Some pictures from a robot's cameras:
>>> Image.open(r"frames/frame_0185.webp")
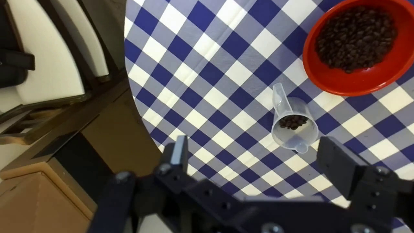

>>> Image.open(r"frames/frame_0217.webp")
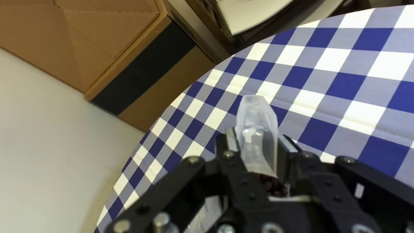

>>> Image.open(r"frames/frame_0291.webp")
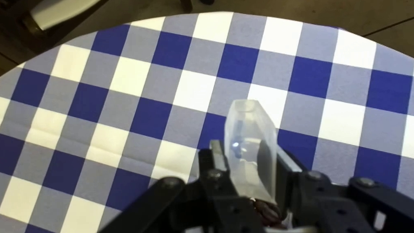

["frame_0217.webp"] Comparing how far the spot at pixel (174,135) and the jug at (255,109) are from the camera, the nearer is the jug at (255,109).
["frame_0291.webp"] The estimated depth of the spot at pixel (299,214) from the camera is 11.1 cm.
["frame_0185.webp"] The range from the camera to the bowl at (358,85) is 41.6 cm.
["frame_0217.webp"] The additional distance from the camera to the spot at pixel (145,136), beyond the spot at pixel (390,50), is 31.5 cm.
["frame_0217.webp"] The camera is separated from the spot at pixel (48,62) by 103.2 cm.
